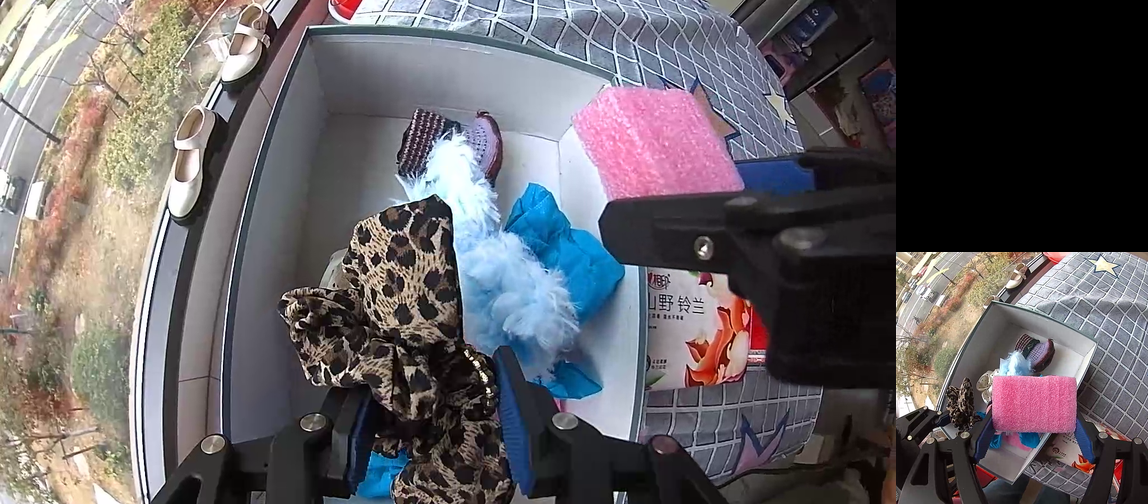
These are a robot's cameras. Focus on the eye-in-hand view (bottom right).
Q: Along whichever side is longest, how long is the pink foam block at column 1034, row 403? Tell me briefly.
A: Roughly 7 cm.
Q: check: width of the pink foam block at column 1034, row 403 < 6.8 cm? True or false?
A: true
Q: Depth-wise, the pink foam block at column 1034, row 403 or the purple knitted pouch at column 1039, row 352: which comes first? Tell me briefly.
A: The pink foam block is the nearer one.
